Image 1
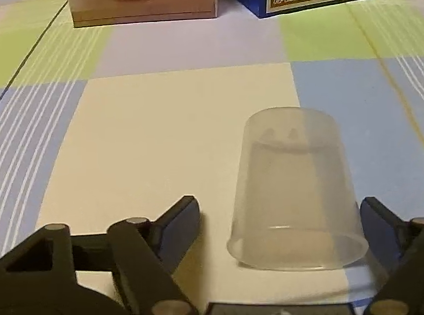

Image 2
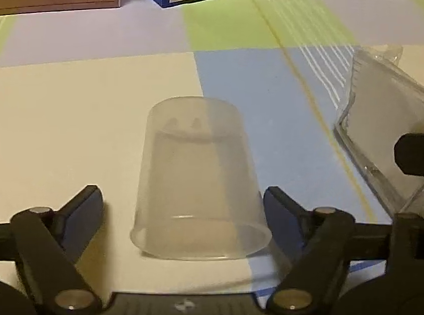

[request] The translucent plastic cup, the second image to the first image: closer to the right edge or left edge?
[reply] right edge
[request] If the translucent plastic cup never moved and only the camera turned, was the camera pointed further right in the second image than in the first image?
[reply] yes
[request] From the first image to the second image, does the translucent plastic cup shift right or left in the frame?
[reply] left
